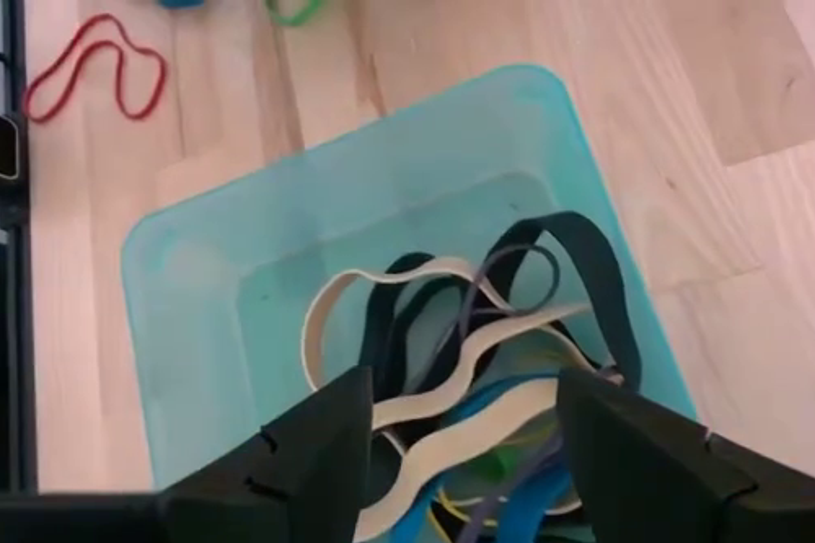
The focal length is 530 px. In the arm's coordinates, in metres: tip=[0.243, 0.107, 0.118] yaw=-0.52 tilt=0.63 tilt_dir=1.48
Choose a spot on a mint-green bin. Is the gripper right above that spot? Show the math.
Mint-green bin: at (476, 162)
Going straight down, the gripper lands at: (509, 396)
Error right in the picture: about -0.017 m
Error up in the picture: about 0.111 m
Picture right, in the arm's axes = (cos(yaw), sin(yaw)) = (cos(-0.52), sin(-0.52)) = (0.868, -0.497)
Picture up, in the arm's axes = (-sin(yaw), cos(yaw)) = (0.497, 0.868)
Move = error right * picture right + error up * picture up = -0.017 * (0.868, -0.497) + 0.111 * (0.497, 0.868) = (0.040, 0.105) m
Target = tip + move = (0.243, 0.107) + (0.040, 0.105) = (0.283, 0.212) m
Distance to move = sqrt(0.040^2 + 0.105^2) = 0.112 m
Lined up (within 0.02 m)? 0.112 >= 0.02, so no
